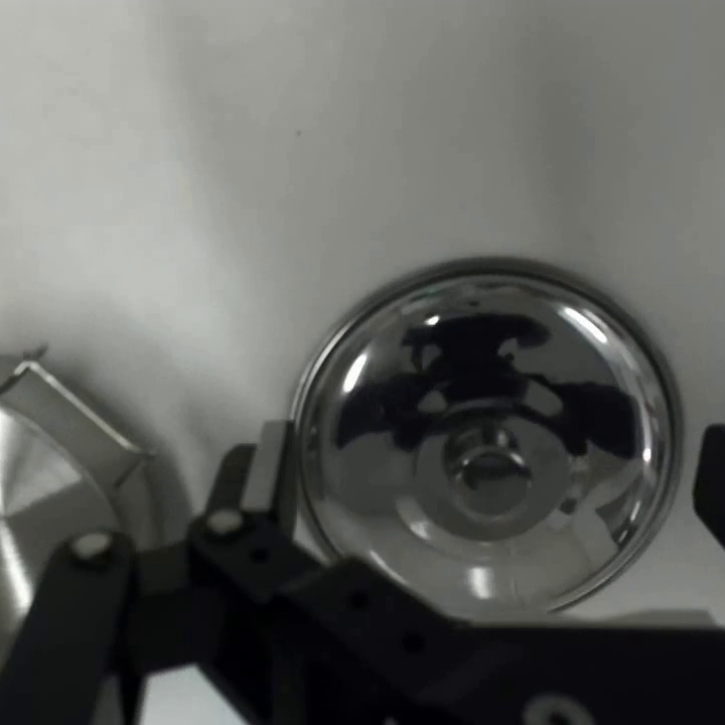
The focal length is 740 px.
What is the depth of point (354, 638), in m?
0.084
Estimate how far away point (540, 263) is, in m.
0.169
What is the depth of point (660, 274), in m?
0.169
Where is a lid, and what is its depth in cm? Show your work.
Position in the image: (485, 446)
Opposite edges: (321, 351), (661, 519)
Size in pixels = √((661 − 321)² + (519 − 351)²) = 379 px
True size ≈ 9.2 cm
Distance = focal length × true size / size in pixels = 740 × 9.2 / 379 = 18.0 cm
